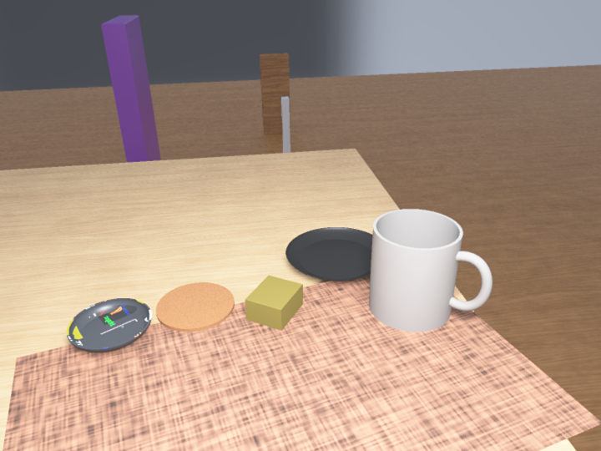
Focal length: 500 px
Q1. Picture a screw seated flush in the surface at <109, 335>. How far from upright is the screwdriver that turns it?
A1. 0°

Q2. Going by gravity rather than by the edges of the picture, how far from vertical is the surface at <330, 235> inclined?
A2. 63°

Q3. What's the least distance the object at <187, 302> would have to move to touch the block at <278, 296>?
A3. 2 centimetres

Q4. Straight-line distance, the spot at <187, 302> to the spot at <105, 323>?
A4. 9 centimetres

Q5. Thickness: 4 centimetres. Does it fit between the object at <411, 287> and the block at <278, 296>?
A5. yes

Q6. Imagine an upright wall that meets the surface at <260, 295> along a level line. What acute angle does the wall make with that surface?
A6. 90°

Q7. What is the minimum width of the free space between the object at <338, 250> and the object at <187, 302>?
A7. 8 centimetres

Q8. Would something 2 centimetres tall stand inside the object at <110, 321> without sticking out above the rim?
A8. no

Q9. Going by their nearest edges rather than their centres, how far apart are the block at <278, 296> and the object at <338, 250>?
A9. 4 centimetres

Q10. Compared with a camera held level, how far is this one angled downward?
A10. 28°

